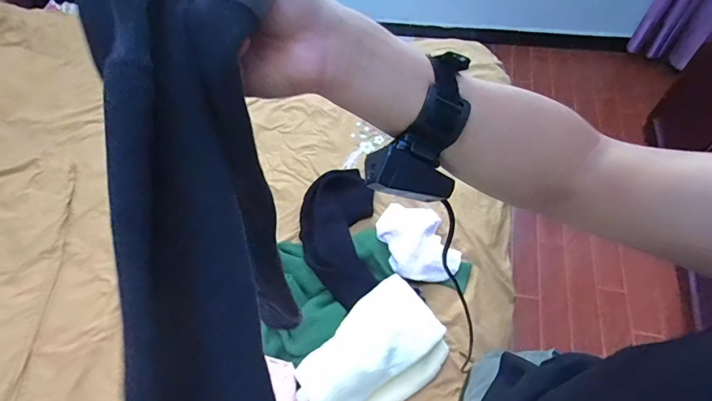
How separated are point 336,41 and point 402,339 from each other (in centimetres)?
73.6

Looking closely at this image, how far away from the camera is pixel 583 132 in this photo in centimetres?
33.3

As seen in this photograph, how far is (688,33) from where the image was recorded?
2013 mm

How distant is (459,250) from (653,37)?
176.3 cm

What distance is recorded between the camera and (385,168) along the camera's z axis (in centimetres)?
29.8

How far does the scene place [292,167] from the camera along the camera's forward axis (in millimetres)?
1200

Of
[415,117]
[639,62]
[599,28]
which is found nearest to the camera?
[415,117]

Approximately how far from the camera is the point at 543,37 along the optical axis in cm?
199.3

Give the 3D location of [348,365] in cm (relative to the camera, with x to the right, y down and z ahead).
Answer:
(-1.5, 34.4, 84.0)

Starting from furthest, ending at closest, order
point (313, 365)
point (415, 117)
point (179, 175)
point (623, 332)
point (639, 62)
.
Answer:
point (639, 62), point (623, 332), point (313, 365), point (415, 117), point (179, 175)

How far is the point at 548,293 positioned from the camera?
4.617 feet

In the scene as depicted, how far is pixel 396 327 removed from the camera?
86.9 cm

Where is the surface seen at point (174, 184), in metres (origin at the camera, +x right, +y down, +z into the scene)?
(-0.100, -0.009, 0.220)

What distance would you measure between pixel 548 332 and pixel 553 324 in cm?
3.6

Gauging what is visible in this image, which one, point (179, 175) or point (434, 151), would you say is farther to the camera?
point (434, 151)

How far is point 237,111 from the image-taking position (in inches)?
9.65

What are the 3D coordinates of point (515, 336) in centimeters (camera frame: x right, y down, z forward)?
(57.7, 49.1, 145.4)

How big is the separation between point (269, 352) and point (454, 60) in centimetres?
79.8

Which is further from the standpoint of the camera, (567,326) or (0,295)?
(567,326)

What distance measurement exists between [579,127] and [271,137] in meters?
1.000

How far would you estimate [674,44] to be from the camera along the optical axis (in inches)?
81.36

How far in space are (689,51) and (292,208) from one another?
7.631 ft

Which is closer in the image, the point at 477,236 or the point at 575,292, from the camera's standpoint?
the point at 477,236
